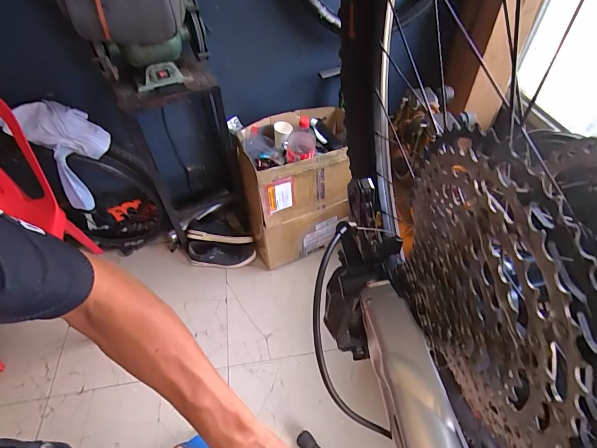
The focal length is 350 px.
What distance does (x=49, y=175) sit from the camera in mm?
1115

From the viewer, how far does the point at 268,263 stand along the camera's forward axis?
1439 mm

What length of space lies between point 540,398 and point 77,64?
4.799ft

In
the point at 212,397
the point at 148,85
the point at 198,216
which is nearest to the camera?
the point at 212,397

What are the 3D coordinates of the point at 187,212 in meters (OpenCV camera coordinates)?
(-0.420, -0.042, 1.328)

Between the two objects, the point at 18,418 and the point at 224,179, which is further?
the point at 224,179

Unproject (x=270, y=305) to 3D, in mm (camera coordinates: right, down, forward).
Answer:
(-107, 312, 1335)

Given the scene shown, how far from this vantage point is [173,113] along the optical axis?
1222mm

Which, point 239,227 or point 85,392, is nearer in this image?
point 85,392

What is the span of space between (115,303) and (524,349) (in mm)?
358

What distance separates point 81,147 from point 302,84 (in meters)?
0.767

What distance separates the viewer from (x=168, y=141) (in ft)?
4.432

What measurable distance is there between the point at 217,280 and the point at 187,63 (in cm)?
78.5

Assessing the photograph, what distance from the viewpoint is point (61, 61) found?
3.906ft

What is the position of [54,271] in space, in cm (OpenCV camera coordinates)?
(-22.2, 4.3, 32.0)

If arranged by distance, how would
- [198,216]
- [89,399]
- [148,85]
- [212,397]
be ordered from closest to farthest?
[212,397], [148,85], [89,399], [198,216]

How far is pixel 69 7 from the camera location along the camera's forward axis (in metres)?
0.825

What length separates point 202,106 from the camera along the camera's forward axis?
112.8 cm

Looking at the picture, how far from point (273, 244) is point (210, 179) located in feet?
1.376

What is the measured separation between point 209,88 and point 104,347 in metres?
0.841

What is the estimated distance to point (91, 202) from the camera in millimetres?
1179

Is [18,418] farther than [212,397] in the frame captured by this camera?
Yes

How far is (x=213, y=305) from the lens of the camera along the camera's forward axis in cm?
133.2
